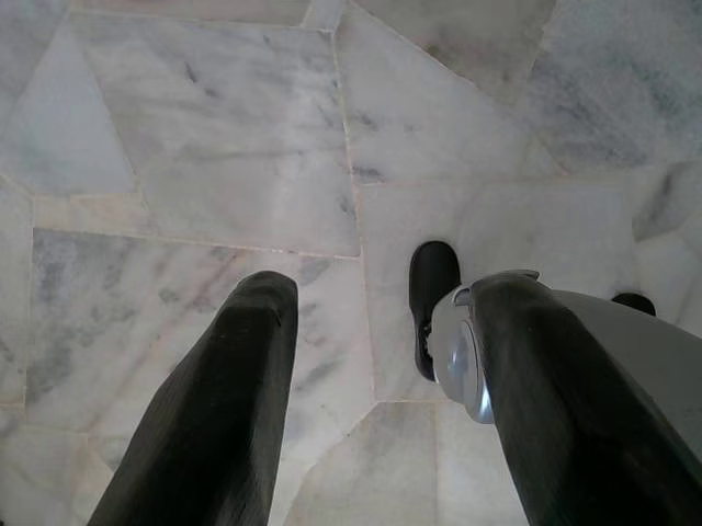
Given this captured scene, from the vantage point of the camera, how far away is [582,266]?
0.62m

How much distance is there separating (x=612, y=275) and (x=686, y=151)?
7.55 inches

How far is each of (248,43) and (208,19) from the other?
0.07 metres

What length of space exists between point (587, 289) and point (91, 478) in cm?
80.5

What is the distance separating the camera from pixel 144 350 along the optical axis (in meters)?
0.68

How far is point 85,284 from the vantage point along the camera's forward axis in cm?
68.1

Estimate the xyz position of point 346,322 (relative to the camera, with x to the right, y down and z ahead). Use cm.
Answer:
(-1.6, 8.6, 65.1)

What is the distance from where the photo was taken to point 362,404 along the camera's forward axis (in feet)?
2.16

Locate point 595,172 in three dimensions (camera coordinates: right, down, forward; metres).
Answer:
(0.328, -0.125, 0.616)

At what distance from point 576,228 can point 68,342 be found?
2.539ft

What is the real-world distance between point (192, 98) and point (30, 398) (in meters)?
0.54

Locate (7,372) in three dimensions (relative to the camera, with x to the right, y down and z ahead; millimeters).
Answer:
(-554, 172, 708)

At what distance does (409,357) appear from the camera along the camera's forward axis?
0.65 m

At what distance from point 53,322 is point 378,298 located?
0.51m

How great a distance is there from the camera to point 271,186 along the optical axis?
644mm

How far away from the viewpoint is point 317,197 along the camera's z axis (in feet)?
2.10

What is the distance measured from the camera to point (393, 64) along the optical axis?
0.62 meters

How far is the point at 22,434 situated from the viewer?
71.3 centimetres
